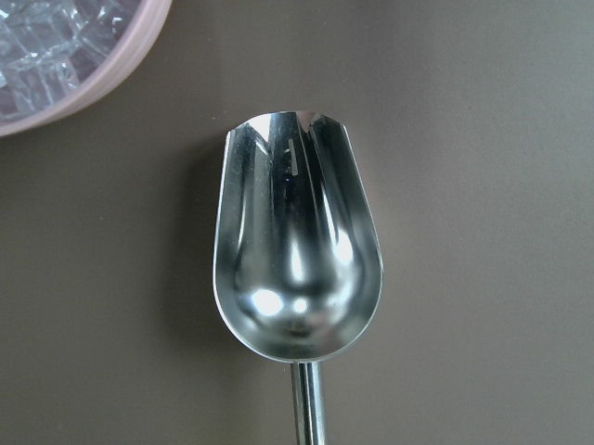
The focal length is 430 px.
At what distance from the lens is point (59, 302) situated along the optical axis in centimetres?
29.7

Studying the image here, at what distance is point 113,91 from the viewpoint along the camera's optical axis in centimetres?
27.2

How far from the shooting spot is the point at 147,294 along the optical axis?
29.5 centimetres

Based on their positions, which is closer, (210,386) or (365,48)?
(365,48)

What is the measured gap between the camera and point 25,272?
293mm

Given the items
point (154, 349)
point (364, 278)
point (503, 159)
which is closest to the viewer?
point (364, 278)

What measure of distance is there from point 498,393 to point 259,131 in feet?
0.809

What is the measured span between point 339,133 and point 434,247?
0.103 metres

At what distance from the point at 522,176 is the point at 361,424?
20.4 centimetres

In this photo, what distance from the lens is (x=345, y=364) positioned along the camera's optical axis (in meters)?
0.302

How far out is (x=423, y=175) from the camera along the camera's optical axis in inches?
10.97

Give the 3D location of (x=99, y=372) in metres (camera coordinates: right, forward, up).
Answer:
(-0.141, 0.306, -0.108)

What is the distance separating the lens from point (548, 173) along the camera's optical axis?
0.277 meters

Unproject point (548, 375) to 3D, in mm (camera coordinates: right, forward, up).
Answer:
(176, 301, -108)

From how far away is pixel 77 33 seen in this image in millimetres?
205

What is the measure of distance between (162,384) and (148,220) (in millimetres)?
119

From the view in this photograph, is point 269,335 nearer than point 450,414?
Yes

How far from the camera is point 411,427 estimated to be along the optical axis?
30.9cm

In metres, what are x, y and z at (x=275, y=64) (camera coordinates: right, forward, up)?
(-0.014, 0.268, 0.098)

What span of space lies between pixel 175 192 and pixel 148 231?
0.033 m

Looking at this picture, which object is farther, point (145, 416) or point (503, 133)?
point (145, 416)

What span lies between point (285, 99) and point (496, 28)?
0.447 ft

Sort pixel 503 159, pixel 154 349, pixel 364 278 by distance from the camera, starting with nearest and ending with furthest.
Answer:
pixel 364 278 → pixel 503 159 → pixel 154 349
